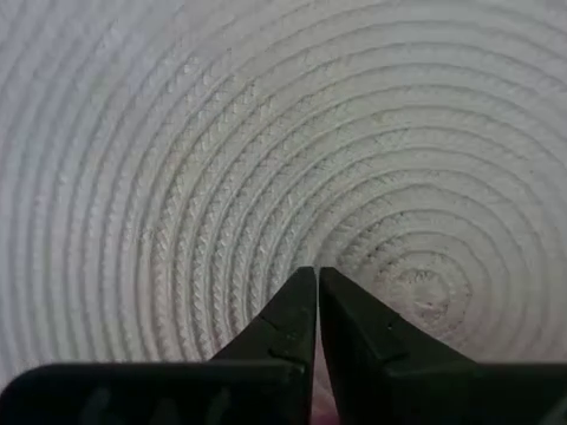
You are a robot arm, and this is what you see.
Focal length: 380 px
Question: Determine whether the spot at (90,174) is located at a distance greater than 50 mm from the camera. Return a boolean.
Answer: True

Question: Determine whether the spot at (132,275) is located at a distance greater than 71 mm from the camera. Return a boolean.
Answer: True

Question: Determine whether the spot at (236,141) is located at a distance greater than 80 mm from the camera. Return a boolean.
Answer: True

